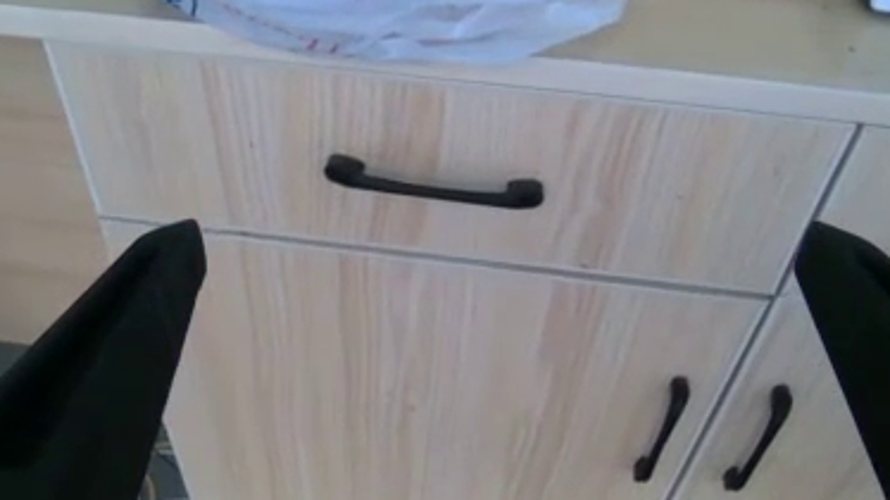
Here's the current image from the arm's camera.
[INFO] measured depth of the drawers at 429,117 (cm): 44.7
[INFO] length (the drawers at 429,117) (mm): 447
